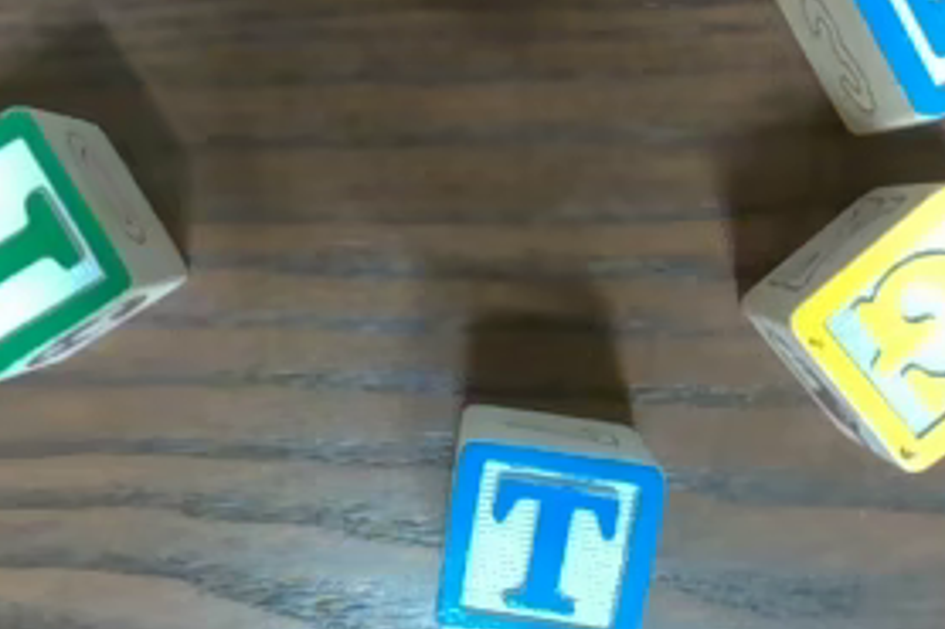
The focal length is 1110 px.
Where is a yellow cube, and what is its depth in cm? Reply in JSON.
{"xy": [905, 311], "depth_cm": 15.2}
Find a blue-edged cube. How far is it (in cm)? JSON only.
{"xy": [555, 508], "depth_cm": 15.9}
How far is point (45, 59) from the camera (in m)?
0.181
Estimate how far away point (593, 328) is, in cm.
18.5
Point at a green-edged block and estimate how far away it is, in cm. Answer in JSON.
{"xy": [22, 239], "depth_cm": 15.6}
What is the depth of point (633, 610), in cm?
16.2
